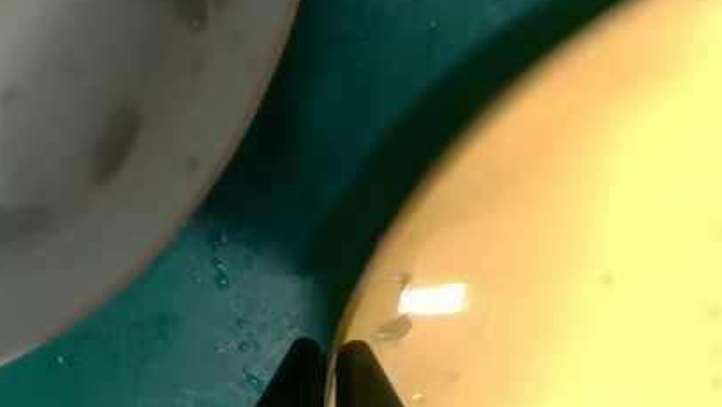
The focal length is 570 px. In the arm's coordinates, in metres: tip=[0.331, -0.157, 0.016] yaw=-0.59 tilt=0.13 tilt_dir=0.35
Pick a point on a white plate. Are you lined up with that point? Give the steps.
White plate: pixel (16, 111)
Where the gripper would land: (318, 303)
Gap right in the image ≈ -0.049 m
Gap up in the image ≈ 0.041 m
Image right, in the arm's axes = (cos(yaw), sin(yaw)) = (cos(-0.59), sin(-0.59)) = (0.831, -0.556)
Image up, in the arm's axes = (-sin(yaw), cos(yaw)) = (0.556, 0.831)
Move = gap right · image right + gap up · image up = -0.049 · (0.831, -0.556) + 0.041 · (0.556, 0.831) = (-0.018, 0.061) m
New position = tip + move = (0.331, -0.157) + (-0.018, 0.061) = (0.313, -0.096) m
Length of the move = √((-0.018)² + 0.061²) = 0.064 m
Lined up (within 0.02 m)? 0.064 ≥ 0.02, so no
